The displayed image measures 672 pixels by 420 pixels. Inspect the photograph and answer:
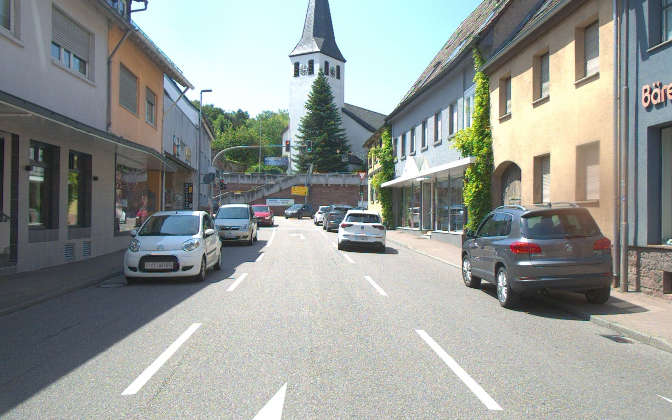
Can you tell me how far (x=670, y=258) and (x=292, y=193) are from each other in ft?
211

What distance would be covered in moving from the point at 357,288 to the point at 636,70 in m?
6.69

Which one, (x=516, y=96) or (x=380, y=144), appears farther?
(x=380, y=144)

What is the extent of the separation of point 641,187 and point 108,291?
33.7 ft

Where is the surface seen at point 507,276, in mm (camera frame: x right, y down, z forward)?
(2955, 1094, 10152)

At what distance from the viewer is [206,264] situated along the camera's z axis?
501 inches

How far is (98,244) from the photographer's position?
54.9 ft

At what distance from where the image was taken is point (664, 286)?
10.5 m

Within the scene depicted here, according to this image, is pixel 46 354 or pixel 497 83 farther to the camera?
pixel 497 83

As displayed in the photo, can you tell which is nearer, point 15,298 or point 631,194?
point 15,298

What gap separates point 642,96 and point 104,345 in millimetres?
10131

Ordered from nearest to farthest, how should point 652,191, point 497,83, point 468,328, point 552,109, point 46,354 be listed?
point 46,354 < point 468,328 < point 652,191 < point 552,109 < point 497,83

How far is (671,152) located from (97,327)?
33.3 ft

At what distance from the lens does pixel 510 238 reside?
10040mm

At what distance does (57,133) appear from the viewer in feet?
47.3

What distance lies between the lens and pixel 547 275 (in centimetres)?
937

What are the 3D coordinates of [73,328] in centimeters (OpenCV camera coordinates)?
(-348, 150, 789)

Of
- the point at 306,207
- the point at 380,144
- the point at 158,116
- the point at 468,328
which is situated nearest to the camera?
the point at 468,328

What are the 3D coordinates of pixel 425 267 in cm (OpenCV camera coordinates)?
(248, 152, 1628)

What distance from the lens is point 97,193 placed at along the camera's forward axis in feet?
54.7

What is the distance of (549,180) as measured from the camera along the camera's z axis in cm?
1564

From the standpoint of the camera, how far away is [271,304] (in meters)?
9.38

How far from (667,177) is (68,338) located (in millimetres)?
10278
